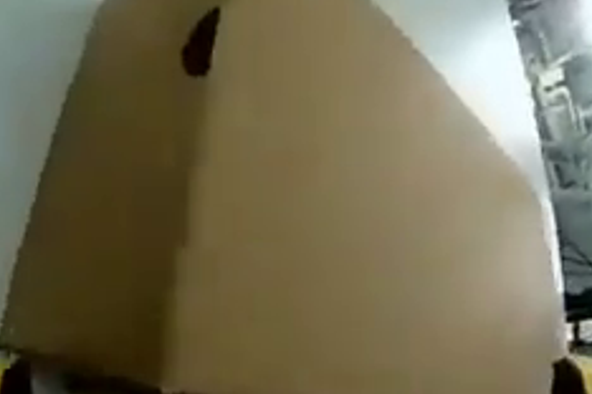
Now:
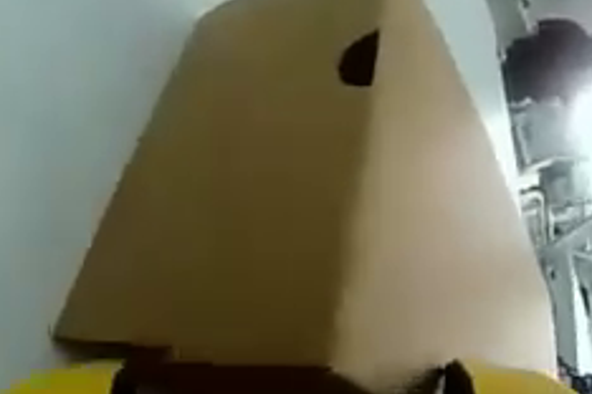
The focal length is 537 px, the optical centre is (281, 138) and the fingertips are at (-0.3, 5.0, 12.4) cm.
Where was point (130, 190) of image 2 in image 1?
[46, 192]
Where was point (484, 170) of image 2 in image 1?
[429, 115]
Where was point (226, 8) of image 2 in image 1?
out of view
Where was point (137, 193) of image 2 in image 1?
[51, 196]
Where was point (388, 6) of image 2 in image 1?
out of view
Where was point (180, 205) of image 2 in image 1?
[79, 200]
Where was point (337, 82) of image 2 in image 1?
[180, 71]
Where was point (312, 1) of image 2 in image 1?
out of view
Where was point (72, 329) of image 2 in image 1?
[12, 337]
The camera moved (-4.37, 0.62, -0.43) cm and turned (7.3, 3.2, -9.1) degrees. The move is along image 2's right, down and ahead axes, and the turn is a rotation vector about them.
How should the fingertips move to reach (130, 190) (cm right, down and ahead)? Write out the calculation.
Match in image 1: (46, 192)
Lens distortion: too large to triangulate
Depth ≈ 16.9 cm
Right of the camera ≈ -4.9 cm
Down from the camera ≈ 1.7 cm
From the fingertips = (right, down, depth) − fingertips = (-4.9, 1.7, 16.9) − (-0.3, 5.0, 12.4) = (-4.6, -3.3, 4.5) cm
If I closed now, would that point be between the fingertips? no
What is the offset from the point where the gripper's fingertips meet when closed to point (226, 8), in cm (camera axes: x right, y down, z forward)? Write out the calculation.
Match in image 1: out of view, so can't triangulate
Depth ≈ 22.3 cm
Right of the camera = (x − centre x) × depth / focal length = (226 − 281) × 22.3 / 537 = -2.3 cm
Down from the camera = (y − centre y) × depth / focal length = (8 − 138) × 22.3 / 537 = -5.4 cm
From the fingertips = (right, down, depth) − fingertips = (-2.3, -5.4, 22.3) − (-0.3, 5.0, 12.4) = (-2.0, -10.4, 9.9) cm
If I closed now, would that point be between the fingertips? no
